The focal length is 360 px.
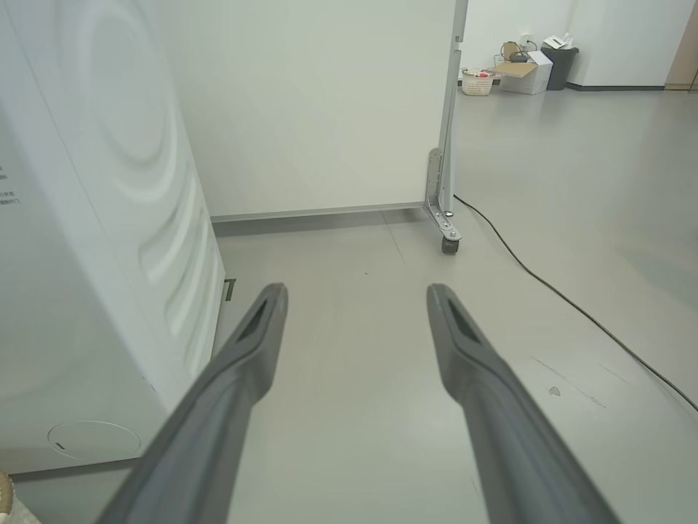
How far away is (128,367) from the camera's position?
37.5cm

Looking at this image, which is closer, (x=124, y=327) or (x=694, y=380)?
(x=124, y=327)

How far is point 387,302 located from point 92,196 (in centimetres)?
58.6

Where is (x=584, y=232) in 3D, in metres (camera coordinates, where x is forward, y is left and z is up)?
(1.013, -0.667, 0.083)

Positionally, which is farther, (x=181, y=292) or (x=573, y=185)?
(x=573, y=185)

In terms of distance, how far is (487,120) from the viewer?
1958 mm

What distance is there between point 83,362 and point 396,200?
81.4 centimetres

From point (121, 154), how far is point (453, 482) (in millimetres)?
578

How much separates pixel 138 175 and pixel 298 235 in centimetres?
60.7

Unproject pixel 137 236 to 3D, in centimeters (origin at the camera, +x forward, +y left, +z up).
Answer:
(40.1, 24.1, 2.9)

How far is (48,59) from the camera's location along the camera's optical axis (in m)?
0.27

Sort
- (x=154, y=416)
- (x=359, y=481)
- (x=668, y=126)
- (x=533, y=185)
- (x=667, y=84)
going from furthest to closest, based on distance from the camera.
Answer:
1. (x=667, y=84)
2. (x=668, y=126)
3. (x=533, y=185)
4. (x=359, y=481)
5. (x=154, y=416)

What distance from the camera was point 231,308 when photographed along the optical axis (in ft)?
2.51

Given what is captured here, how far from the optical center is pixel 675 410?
1.848ft

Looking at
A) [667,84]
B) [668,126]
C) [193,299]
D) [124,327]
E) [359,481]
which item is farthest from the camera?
[667,84]

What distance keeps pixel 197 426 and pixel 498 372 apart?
5.9cm

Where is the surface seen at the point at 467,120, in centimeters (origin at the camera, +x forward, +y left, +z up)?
(196.9, -65.0, 77.8)

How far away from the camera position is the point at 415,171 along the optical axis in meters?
0.96

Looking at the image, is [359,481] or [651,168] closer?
[359,481]

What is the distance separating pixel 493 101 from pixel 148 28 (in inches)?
91.79

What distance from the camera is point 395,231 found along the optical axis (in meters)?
1.03

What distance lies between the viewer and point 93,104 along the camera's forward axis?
33.0cm

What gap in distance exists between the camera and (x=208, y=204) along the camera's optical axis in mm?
925
